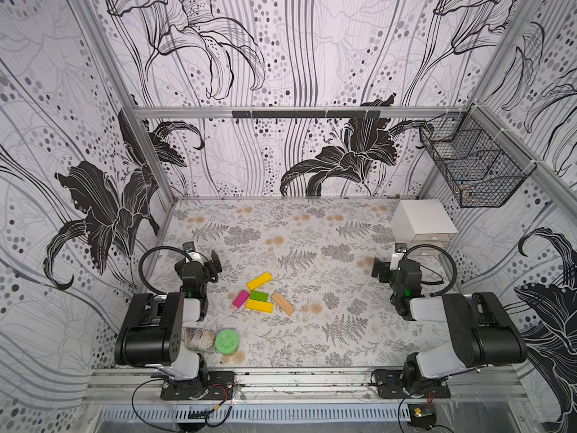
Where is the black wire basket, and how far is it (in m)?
(476, 160), 0.908 m
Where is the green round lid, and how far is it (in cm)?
(227, 341), 79.1 cm
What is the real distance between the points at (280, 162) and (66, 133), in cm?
71.1
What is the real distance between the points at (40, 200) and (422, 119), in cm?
118.5
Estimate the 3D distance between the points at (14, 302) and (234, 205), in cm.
77.8
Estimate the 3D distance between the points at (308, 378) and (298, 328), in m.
0.142
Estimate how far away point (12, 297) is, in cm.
54.4
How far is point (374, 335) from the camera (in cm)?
84.4
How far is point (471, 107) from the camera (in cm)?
90.8
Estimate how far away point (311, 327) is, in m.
0.860
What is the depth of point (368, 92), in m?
0.909
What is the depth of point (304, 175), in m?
1.193
